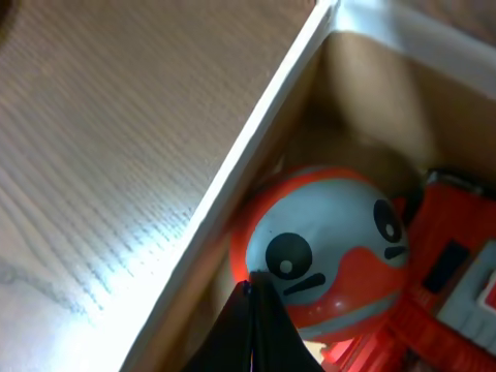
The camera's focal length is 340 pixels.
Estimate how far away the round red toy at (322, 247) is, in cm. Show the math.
Physical span ≈ 5.2 cm
Edges: (259, 192), (389, 307)
Span in the image = √((389 - 259)² + (307 - 192)²) = 174 px
Distance = focal length × physical span / span in the image = 340 × 5.2 / 174 = 10.2 cm
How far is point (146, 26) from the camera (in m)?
0.171
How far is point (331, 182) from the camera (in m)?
0.106
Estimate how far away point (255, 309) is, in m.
0.079
